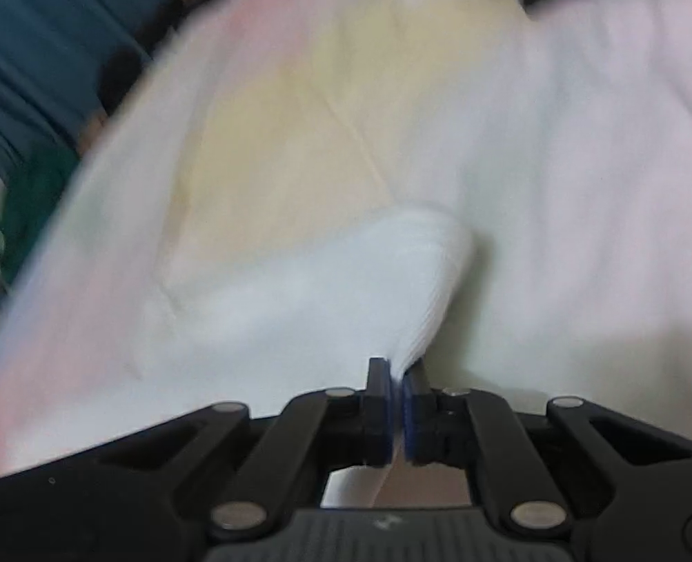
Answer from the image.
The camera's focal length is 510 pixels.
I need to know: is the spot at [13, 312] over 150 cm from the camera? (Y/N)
N
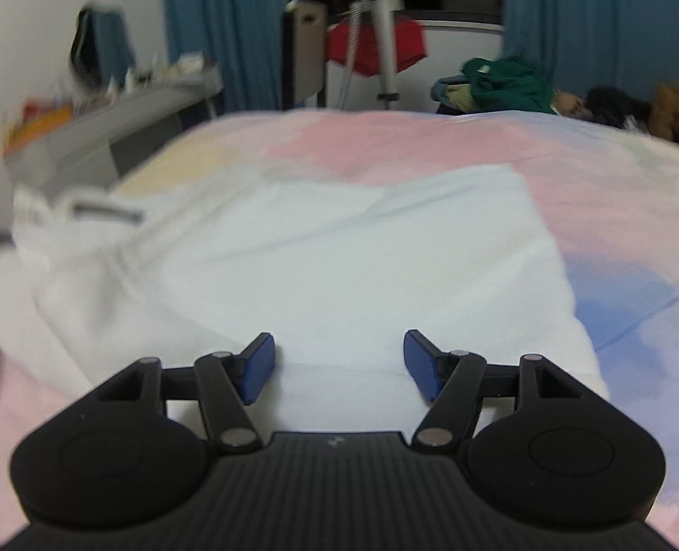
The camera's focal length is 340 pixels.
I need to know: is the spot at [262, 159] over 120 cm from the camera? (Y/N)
N
